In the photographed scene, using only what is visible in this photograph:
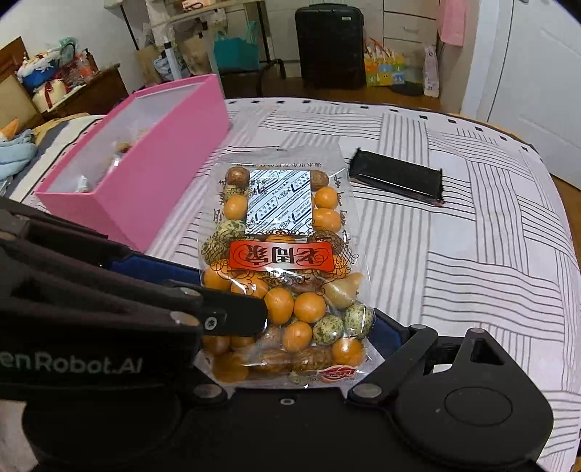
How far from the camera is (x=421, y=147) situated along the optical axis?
1.112 ft

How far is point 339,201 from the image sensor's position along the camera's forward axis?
15.2 centimetres

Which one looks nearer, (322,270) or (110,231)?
(322,270)

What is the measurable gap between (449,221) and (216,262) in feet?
0.841

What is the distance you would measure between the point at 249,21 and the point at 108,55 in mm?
973

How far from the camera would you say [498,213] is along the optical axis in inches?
10.11

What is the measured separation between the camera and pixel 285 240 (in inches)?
5.44

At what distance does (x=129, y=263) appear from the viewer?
10.9 centimetres

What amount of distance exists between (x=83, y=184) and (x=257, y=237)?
16.26 inches

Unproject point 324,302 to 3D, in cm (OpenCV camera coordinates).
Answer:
(1.7, 2.3, 12.3)

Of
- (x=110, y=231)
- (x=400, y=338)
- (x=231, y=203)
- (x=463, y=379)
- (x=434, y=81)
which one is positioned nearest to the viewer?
(x=463, y=379)

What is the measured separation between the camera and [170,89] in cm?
39.0

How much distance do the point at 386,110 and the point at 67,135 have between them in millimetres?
1007

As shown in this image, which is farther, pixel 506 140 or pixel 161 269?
pixel 506 140

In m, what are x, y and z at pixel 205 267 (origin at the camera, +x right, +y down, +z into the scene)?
(-0.041, 0.007, 0.132)

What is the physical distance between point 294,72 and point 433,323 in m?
1.805

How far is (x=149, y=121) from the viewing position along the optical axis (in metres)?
0.456

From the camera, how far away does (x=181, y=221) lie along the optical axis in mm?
318

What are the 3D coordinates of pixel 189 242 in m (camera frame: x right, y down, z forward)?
(-0.111, -0.013, 0.298)

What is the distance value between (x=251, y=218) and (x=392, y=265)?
0.160 metres

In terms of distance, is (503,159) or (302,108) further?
(302,108)

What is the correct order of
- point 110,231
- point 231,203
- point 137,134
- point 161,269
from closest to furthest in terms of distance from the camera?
point 161,269 < point 231,203 < point 110,231 < point 137,134

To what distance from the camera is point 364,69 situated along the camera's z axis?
4.199 ft
